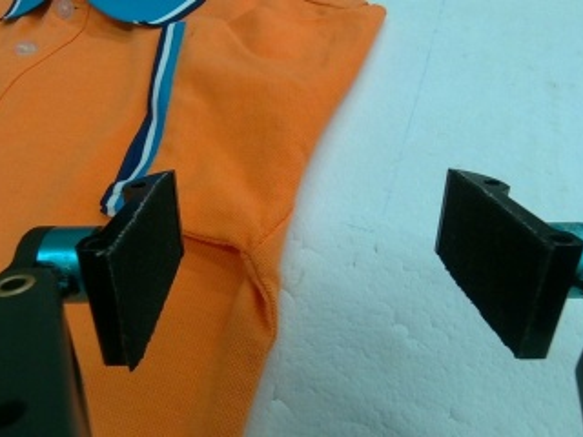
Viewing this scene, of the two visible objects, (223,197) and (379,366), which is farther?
(223,197)

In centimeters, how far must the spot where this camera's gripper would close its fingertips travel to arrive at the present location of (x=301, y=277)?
3.8

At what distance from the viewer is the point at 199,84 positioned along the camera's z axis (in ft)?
0.619

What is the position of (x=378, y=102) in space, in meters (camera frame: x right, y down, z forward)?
(0.043, -0.058, 0.199)

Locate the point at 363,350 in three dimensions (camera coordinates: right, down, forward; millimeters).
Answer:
(24, 44, 131)

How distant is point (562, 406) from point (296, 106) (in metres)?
0.145

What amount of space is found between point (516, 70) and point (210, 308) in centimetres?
19.4

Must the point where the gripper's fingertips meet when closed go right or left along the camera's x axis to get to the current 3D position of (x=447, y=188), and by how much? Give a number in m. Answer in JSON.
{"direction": "right", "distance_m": 0.037}

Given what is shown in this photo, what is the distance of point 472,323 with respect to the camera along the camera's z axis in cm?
13.4

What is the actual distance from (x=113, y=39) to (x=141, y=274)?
215mm

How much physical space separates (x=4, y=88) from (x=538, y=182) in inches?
10.70

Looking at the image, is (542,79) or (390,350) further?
(542,79)

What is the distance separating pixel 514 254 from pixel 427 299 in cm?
6.1

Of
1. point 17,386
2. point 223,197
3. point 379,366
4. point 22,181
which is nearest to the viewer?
point 17,386

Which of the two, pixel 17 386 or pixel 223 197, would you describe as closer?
pixel 17 386

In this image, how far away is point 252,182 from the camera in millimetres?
159

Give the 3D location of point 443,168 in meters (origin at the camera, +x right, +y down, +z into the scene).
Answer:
(0.066, -0.022, 0.173)

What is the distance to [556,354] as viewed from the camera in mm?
128

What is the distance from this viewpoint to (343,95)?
0.660 ft

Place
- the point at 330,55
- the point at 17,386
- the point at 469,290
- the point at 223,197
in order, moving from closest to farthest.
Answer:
the point at 17,386, the point at 469,290, the point at 223,197, the point at 330,55

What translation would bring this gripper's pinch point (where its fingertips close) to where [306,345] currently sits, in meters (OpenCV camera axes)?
(0.000, 0.036, 0.020)

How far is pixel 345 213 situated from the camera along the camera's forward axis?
0.532ft

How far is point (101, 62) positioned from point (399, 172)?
0.183 metres

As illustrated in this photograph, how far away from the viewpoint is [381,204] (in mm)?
164

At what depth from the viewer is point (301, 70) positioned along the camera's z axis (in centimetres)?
19.7

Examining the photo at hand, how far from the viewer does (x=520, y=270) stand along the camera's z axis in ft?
0.265

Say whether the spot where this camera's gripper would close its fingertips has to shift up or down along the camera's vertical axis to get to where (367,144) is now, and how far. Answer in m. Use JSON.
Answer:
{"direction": "up", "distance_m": 0.040}
